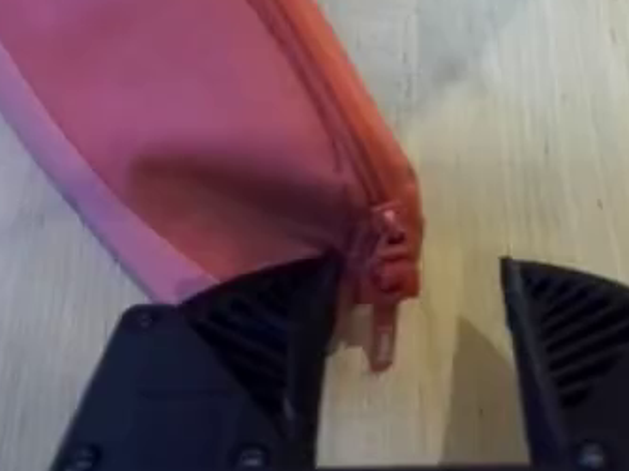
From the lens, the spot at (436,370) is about 0.241 m away.
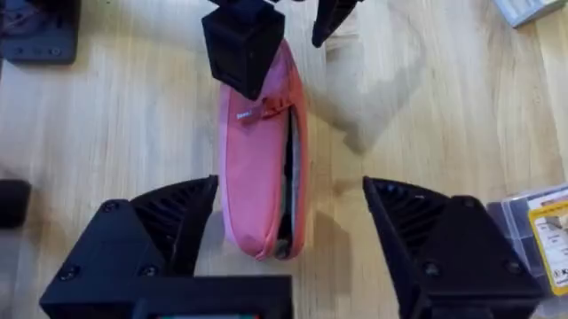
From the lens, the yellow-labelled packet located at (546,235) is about 0.368 m away.
